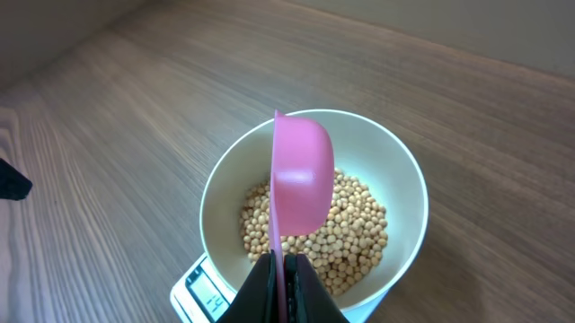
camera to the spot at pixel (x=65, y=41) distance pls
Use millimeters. about 695 mm
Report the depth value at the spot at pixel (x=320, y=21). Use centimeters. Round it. about 53 cm
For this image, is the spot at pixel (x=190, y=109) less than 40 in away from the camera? yes
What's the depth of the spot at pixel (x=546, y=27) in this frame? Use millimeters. about 325 mm
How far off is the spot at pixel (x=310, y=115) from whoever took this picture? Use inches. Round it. about 10 in
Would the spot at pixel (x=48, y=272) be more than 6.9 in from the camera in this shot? yes
